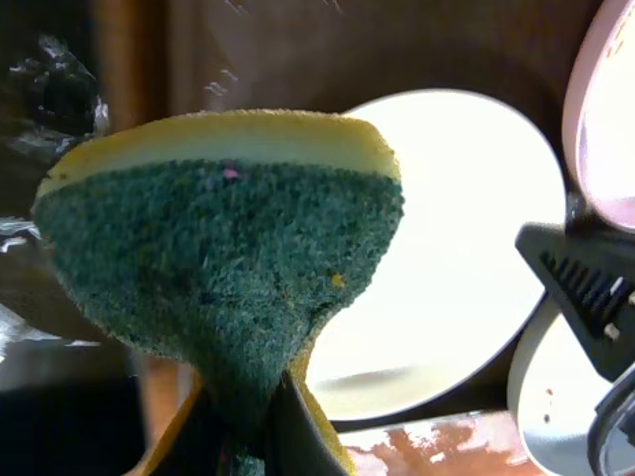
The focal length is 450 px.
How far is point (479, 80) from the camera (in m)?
0.208
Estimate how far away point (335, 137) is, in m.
0.071
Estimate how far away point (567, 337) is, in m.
0.278
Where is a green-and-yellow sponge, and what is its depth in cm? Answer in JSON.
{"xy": [216, 216], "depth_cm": 6.6}
